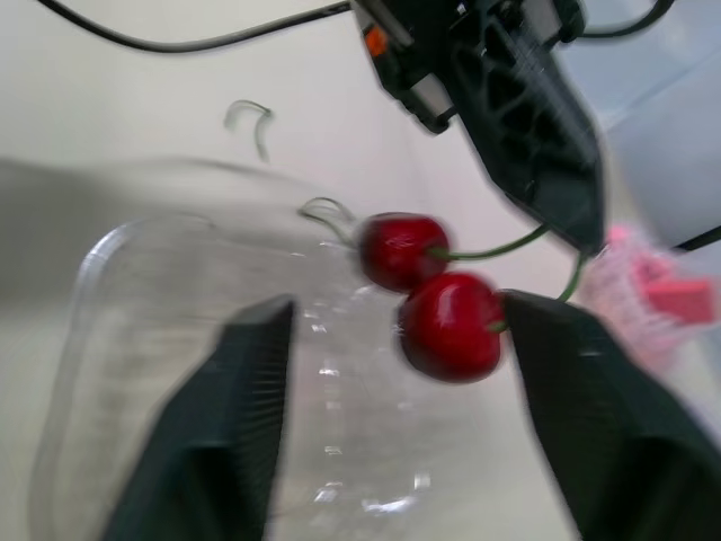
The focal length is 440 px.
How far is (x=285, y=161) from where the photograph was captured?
1.138ft

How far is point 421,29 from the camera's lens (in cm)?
11.7

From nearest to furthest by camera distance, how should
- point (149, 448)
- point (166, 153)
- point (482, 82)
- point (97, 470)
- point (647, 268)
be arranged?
point (149, 448), point (482, 82), point (97, 470), point (166, 153), point (647, 268)

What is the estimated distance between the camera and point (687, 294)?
14.62 inches

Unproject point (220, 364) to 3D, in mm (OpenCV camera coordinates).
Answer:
(-22, 14, 70)

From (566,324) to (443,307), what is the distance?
3.0 cm

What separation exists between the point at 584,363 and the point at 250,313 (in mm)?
59

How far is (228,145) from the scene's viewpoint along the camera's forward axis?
327 mm

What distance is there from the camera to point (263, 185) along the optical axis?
1.073 feet

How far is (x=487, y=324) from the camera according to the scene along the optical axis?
102 millimetres

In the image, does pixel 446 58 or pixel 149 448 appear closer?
pixel 149 448

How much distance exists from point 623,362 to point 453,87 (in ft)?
0.28

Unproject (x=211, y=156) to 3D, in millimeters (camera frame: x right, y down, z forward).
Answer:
(-109, -84, 316)

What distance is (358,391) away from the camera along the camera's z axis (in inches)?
11.36

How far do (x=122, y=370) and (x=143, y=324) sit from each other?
27mm

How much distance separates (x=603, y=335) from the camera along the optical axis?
0.07 metres

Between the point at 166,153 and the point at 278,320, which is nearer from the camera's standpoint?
the point at 278,320

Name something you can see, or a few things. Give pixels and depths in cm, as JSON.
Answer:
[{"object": "cherries", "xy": [452, 328], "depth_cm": 10.0}]
